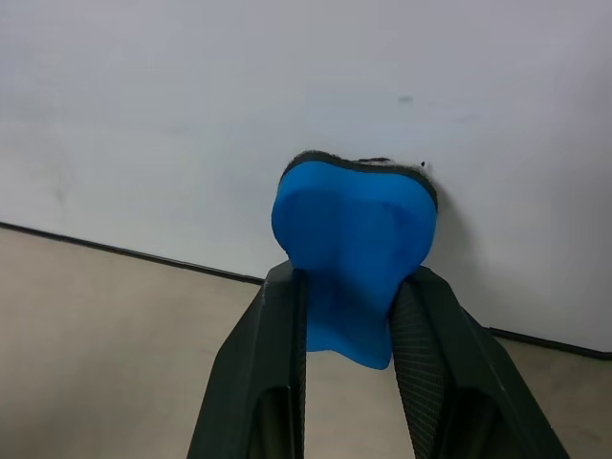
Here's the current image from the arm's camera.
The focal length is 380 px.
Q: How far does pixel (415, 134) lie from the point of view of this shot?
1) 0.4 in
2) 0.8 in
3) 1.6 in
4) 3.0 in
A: 4
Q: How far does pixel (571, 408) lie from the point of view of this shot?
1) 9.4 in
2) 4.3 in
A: 2
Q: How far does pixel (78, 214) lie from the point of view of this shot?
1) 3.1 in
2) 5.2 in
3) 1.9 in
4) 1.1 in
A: 2
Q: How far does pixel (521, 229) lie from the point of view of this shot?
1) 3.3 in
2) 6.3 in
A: 1
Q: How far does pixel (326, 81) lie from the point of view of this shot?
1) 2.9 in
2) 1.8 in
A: 1
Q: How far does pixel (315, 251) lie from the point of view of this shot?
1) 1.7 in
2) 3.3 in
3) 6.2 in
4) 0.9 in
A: 2
